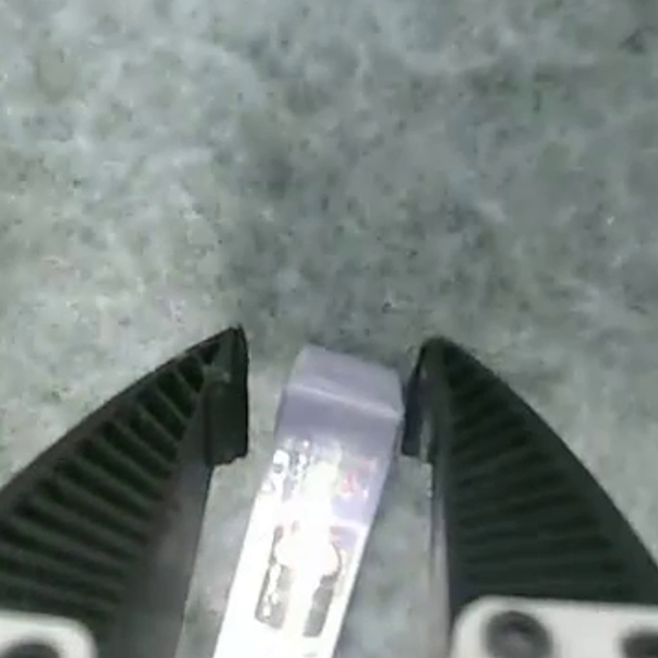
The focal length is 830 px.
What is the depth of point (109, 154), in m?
0.124
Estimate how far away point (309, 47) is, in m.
0.117
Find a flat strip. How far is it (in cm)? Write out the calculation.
Position in the image: (307, 520)
Opposite edges: (254, 503), (369, 533)
Size in pixels = √((369 − 254)² + (533 − 503)²) = 119 px
Physical size ≈ 1.7 cm
Distance = focal length × physical size ÷ size in pixels = 830 × 1.7 ÷ 119 = 11.9 cm
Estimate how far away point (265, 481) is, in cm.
11.9
